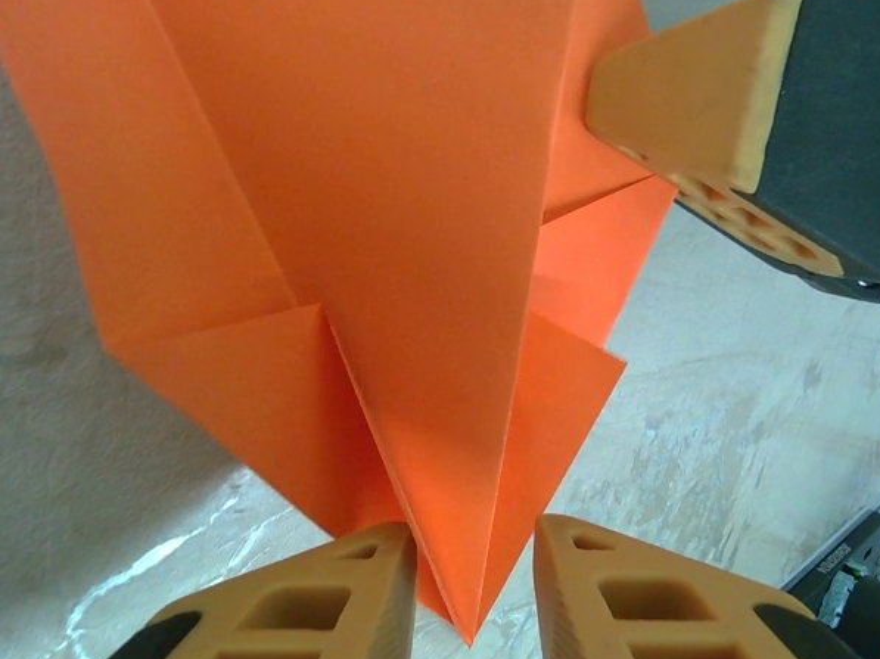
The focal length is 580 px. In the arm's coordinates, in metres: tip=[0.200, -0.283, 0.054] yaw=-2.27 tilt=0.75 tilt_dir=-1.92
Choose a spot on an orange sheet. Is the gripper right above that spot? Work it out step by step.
Orange sheet: at (313, 177)
Going straight down, the gripper lands at: (470, 542)
Gap right in the image ≈ -0.020 m
Gap up in the image ≈ 0.058 m
Image right, in the arm's axes = (cos(yaw), sin(yaw)) = (cos(-2.27), sin(-2.27)) = (-0.644, -0.765)
Image up, in the arm's axes = (-sin(yaw), cos(yaw)) = (0.765, -0.644)
Move = gap right * image right + gap up * image up = -0.020 * (-0.644, -0.765) + 0.058 * (0.765, -0.644) = (0.057, -0.022) m
New position = tip + move = (0.200, -0.283) + (0.057, -0.022) = (0.257, -0.305) m
Distance to move = sqrt(0.057^2 + (-0.022)^2) = 0.061 m
Lined up (within 0.02 m)? 0.061 >= 0.02, so no
